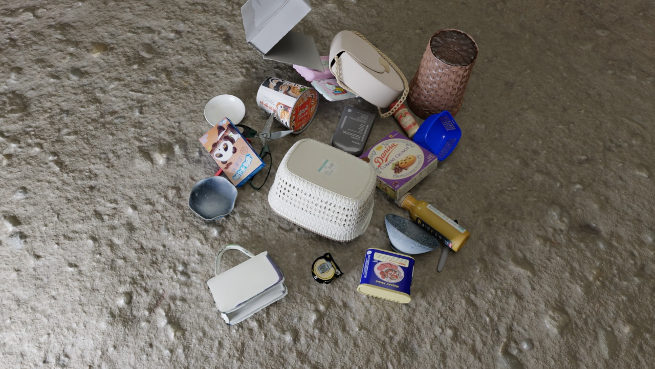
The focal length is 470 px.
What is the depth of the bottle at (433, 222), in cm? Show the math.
Endpoints: (401, 197), (464, 244)
Physical span ~ 18.3 cm
Span in the image = sqrt((464 - 401)**2 + (244 - 197)**2) = 79 px
Distance = focal length * physical span / span in the image = 470 * 18.3 / 79 = 108.9 cm
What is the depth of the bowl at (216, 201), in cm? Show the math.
Endpoints: (188, 198), (236, 198)
Physical span ~ 11.0 cm
Span in the image = 236 - 188 = 48 px
Distance = focal length * physical span / span in the image = 470 * 11.0 / 48 = 107.7 cm
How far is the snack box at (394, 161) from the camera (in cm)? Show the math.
Endpoints: (376, 186), (424, 147)
Physical span ~ 14.9 cm
Span in the image = sqrt((424 - 376)**2 + (186 - 147)**2) = 62 px
Distance = focal length * physical span / span in the image = 470 * 14.9 / 62 = 113.0 cm
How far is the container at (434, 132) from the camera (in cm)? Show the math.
Endpoints: (449, 112), (422, 147)
Physical span ~ 11.1 cm
Span in the image = sqrt((449 - 422)**2 + (147 - 112)**2) = 44 px
Distance = focal length * physical span / span in the image = 470 * 11.1 / 44 = 118.6 cm
